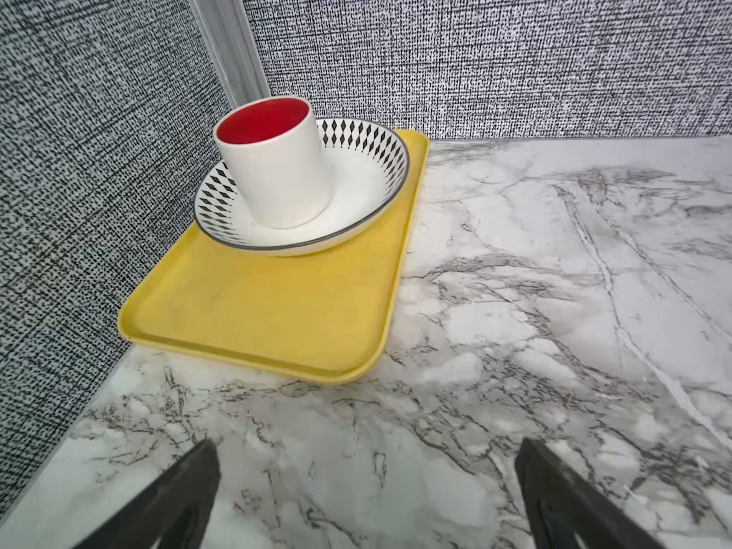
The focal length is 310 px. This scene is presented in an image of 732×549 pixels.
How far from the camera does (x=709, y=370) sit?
0.174 m

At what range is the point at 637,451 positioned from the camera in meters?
0.155

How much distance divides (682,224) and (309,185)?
29.8 cm

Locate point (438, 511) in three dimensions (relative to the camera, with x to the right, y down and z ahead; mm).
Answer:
(36, 109, 149)

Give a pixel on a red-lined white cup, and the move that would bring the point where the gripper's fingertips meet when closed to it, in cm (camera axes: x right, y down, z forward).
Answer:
(281, 175), offset (-6.6, -12.5, 14.8)

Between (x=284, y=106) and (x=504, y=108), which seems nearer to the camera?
(x=284, y=106)

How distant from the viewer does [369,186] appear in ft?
0.997

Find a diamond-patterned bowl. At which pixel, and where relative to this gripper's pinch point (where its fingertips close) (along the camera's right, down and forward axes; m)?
(365, 185), offset (0.001, -0.134, 0.213)

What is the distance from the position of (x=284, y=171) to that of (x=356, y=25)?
0.755 feet

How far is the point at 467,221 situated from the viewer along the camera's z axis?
27.5 centimetres

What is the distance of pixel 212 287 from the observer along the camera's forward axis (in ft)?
0.845

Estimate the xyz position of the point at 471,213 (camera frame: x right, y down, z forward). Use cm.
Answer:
(9.6, -5.1, 28.1)

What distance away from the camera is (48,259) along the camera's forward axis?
23.4cm

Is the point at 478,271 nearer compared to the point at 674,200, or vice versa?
the point at 478,271

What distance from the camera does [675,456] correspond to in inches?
5.99

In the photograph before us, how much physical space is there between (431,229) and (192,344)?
21.1 centimetres

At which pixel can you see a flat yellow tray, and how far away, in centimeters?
(271, 309), 23.5 centimeters

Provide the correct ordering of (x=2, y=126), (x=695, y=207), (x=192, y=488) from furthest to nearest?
1. (x=695, y=207)
2. (x=2, y=126)
3. (x=192, y=488)

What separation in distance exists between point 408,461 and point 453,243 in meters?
0.161

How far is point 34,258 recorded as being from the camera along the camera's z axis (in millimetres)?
227
